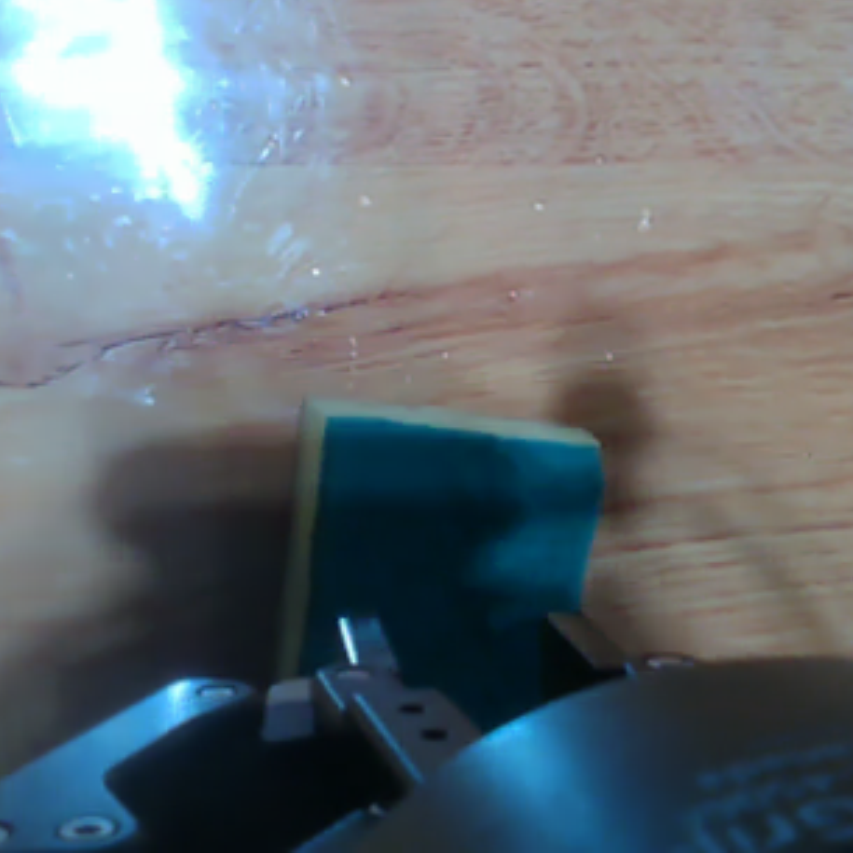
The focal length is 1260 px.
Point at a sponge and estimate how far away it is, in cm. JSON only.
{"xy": [448, 499], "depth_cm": 29.6}
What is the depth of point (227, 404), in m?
0.32
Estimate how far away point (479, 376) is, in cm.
32.8
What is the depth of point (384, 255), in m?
0.32
